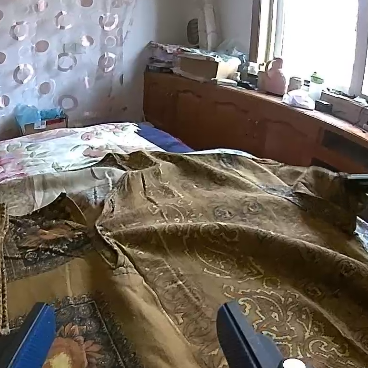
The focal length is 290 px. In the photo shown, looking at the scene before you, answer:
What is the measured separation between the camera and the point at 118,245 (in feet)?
0.767

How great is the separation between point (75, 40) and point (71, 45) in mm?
45

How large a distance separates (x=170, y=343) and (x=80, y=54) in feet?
6.864

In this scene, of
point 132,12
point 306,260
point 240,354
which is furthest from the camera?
point 132,12

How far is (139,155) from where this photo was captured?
0.410 metres

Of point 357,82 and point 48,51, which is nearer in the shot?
point 357,82

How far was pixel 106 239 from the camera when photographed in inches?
9.15

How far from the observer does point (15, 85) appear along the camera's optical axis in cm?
165.5

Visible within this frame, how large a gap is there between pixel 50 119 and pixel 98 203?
1.691m

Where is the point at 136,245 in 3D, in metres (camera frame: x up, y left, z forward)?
(-0.052, 0.040, 0.241)

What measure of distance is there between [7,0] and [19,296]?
200.7cm

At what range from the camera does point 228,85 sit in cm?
173.7

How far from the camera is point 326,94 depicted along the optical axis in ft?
5.004

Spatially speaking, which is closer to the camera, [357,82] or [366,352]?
[366,352]

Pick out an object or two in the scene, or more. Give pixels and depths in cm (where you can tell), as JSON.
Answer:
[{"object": "window", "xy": [357, 11]}, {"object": "wooden cabinet", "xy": [238, 116], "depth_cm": 166.6}, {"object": "shirt", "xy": [142, 277], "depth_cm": 21.0}]

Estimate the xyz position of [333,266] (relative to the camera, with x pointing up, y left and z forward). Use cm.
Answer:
(-6.6, -13.6, 23.2)

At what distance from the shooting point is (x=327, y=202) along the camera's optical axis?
32.7cm

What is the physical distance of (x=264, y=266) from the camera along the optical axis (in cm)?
24.1
